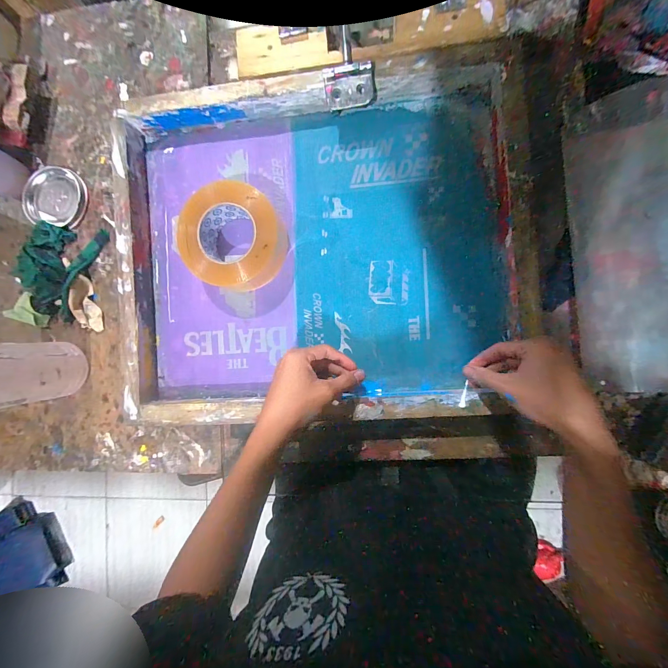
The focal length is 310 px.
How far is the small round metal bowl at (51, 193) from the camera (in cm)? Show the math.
Edge pixels: (21, 197), (88, 197)
Real span ≈ 10.5 cm
Span in the image = 88 − 21 = 67 px
Distance = focal length × real span ÷ span in the image = 310 × 10.5 ÷ 67 = 48.6 cm
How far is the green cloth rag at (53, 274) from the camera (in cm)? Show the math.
Edge pixels: (66, 227), (23, 322)
Real span ≈ 16.0 cm
Span in the image = √((66 − 23)² + (322 − 227)²) = 104 px
Distance = focal length × real span ÷ span in the image = 310 × 16.0 ÷ 104 = 47.7 cm
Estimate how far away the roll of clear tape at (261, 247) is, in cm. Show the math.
Edge pixels: (174, 238), (288, 238)
Real span ≈ 15.7 cm
Span in the image = 288 − 174 = 114 px
Distance = focal length × real span ÷ span in the image = 310 × 15.7 ÷ 114 = 42.7 cm
